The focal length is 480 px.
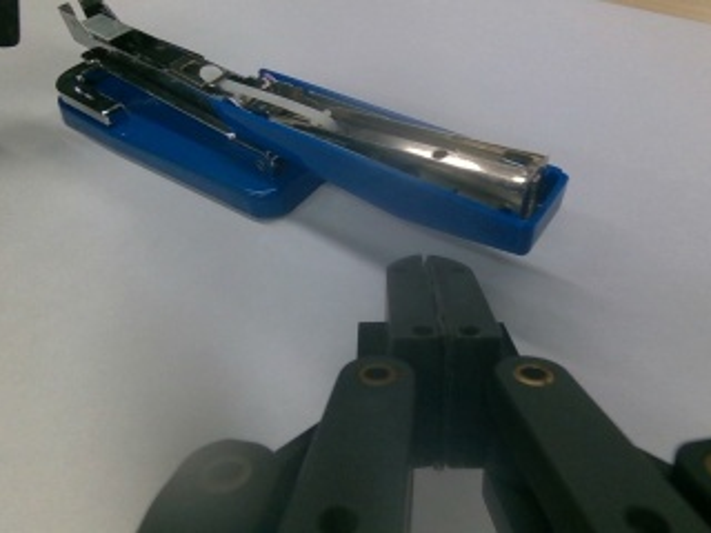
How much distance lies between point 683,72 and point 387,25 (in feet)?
0.469

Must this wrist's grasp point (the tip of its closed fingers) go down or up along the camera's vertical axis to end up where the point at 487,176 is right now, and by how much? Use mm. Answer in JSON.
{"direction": "up", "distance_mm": 29}

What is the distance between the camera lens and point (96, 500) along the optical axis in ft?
0.382

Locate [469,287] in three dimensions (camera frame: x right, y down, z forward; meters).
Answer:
(0.022, 0.004, 0.090)

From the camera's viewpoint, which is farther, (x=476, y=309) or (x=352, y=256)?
(x=352, y=256)

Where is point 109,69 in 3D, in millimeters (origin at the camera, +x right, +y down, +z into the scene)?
(-98, -79, 198)

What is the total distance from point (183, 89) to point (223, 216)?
1.93 inches

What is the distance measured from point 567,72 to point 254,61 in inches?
5.88

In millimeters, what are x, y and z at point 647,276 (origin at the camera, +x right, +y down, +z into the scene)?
(88, 3, 140)

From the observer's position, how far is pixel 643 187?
0.163 meters

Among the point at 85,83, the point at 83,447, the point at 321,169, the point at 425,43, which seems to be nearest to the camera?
the point at 83,447

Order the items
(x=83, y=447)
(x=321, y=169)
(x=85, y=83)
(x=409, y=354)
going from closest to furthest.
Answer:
1. (x=409, y=354)
2. (x=83, y=447)
3. (x=321, y=169)
4. (x=85, y=83)

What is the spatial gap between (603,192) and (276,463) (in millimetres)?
152

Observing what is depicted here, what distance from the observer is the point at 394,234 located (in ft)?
0.524

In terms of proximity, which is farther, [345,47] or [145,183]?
[345,47]

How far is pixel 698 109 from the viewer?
0.187 metres

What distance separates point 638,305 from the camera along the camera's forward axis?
134mm

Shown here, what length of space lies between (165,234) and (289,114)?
0.198ft

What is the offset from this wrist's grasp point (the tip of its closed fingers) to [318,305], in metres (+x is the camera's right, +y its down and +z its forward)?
(-0.026, 0.005, 0.033)

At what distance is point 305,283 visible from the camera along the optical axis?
15.1 cm

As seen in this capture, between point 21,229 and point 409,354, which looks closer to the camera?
point 409,354

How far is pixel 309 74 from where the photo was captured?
0.229 metres

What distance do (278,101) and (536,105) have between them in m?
0.110

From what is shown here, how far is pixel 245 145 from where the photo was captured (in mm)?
167

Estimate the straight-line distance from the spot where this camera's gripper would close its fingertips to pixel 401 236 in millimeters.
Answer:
50

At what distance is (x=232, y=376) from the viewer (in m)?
0.133

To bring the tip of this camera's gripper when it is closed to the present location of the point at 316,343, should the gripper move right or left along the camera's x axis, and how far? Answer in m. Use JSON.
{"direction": "left", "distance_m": 0.026}
